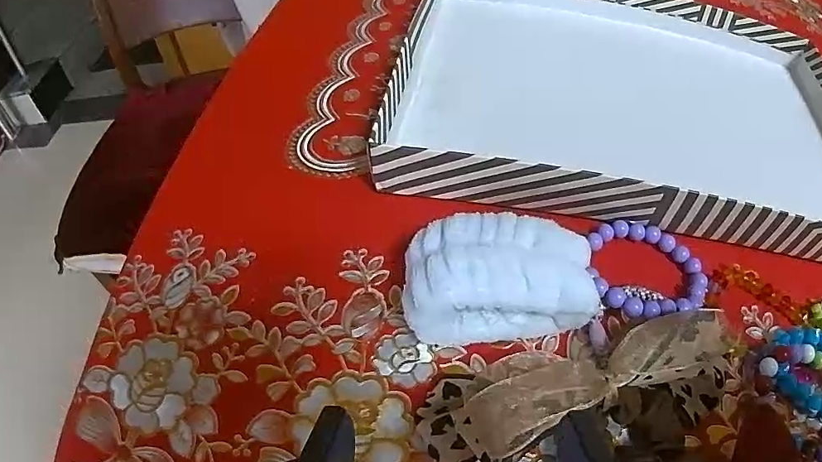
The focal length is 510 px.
- width of the fluffy white scrunchie at (484, 277)? A rough figure will do. Say it as you would aloud.
- five centimetres
- How far does the fluffy white scrunchie at (484, 277) extend at its longest? A rough figure will do. Say it as you would aloud.
- eight centimetres
- How far does the camera sit from the fluffy white scrunchie at (484, 277)? A rough figure will do. Say it as you would aloud.
- twenty centimetres
- What's the camera's distance to the striped tray at (540, 90)? A rough figure will do. Say it as you would aloud.
- thirty-one centimetres
